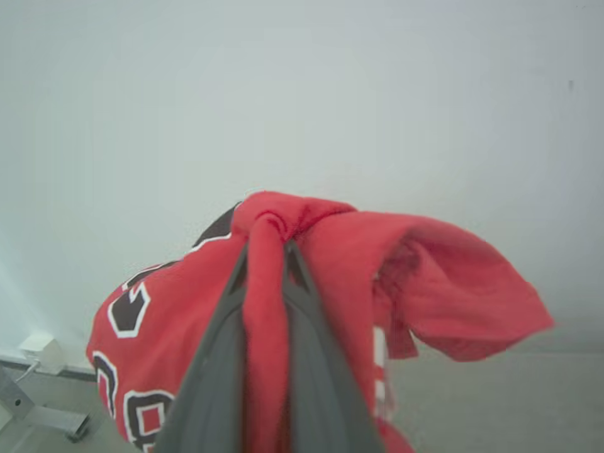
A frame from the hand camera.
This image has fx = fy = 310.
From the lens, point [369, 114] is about 359 millimetres away.
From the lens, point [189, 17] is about 337 millimetres away.
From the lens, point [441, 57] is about 328 millimetres away.
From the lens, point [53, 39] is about 363 millimetres away.
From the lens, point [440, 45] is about 323 millimetres away.
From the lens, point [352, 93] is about 352 millimetres away.
